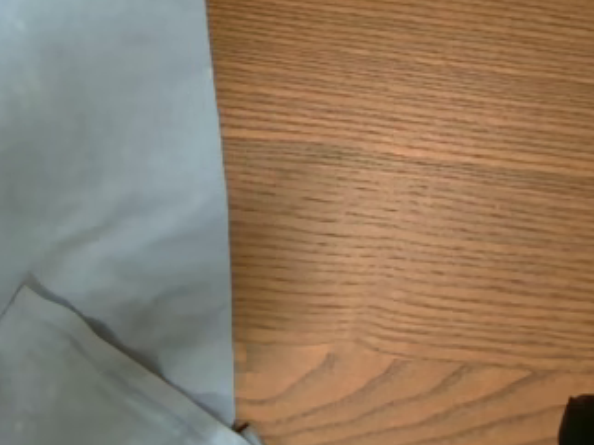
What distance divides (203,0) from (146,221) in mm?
96

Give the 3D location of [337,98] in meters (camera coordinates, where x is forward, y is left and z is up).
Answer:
(0.259, -0.017, 0.054)

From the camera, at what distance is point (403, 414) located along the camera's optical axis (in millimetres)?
271

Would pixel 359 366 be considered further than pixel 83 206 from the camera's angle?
Yes

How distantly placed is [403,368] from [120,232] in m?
0.137

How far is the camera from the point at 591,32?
0.886ft

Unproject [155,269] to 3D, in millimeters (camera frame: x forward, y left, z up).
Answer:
(249, 59, -20)

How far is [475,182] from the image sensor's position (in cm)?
26.8

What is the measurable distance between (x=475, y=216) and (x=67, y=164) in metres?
0.177

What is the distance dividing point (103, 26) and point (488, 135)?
0.172 m

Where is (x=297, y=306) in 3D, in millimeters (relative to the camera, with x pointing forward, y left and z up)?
(263, 0, -36)

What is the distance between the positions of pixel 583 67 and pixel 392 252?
121 millimetres

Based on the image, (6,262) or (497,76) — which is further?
(497,76)

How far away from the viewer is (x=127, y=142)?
0.802ft

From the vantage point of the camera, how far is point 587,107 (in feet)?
0.893

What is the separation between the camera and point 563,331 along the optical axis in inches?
10.94

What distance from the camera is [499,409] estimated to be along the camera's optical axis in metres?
0.277

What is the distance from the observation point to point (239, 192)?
25.6 centimetres

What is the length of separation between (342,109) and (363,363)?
0.112 metres

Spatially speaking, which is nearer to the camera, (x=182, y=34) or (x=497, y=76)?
(x=182, y=34)

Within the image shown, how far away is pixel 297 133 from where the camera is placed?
0.258 m
